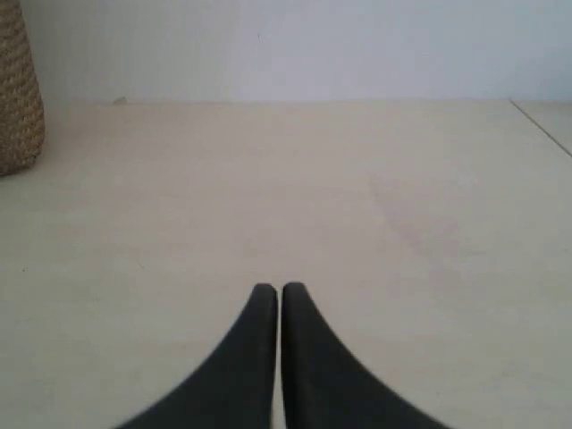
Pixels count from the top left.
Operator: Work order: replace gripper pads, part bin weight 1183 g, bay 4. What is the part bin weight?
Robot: The part bin weight is 1183 g.
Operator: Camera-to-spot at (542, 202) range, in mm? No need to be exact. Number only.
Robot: 471
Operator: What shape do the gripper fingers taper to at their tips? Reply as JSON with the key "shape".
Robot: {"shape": "narrow, rounded tips"}
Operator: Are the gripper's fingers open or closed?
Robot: The gripper's fingers look closed or very nearly closed, with only a thin gap between them.
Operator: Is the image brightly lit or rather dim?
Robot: The image is rather dim, with soft, muted lighting.
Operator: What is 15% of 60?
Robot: 15% of 60 is 9.
